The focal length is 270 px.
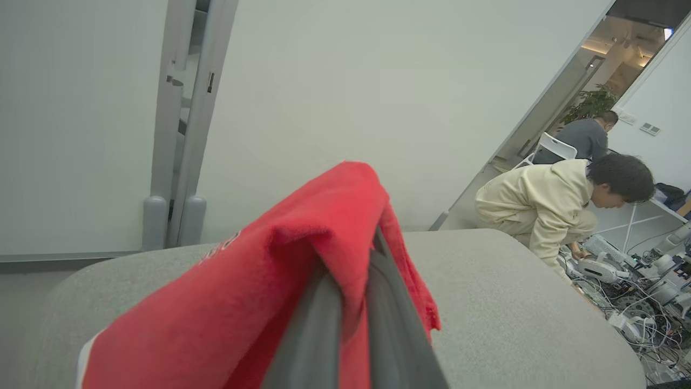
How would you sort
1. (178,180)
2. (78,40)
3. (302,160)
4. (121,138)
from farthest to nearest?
(302,160), (178,180), (121,138), (78,40)

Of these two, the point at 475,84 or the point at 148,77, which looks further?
the point at 475,84

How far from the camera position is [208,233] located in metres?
0.61

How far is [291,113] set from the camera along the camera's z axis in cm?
52.1

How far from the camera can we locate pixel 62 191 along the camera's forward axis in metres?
0.43

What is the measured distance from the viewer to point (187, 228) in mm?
573

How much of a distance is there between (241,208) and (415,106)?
47.1cm

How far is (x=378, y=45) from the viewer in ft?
1.65

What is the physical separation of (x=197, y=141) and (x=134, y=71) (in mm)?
136

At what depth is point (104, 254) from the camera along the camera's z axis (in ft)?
1.76

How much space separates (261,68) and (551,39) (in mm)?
741

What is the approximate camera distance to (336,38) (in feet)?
1.53

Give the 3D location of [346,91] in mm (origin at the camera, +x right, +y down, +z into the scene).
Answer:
(1, -245, 539)

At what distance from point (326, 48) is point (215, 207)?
392 millimetres

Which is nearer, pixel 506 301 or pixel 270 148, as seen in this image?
pixel 506 301

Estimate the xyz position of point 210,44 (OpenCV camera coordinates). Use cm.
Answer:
(-21.0, -26.0, 40.4)

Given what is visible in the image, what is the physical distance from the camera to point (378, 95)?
0.57 metres

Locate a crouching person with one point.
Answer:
[540,205]
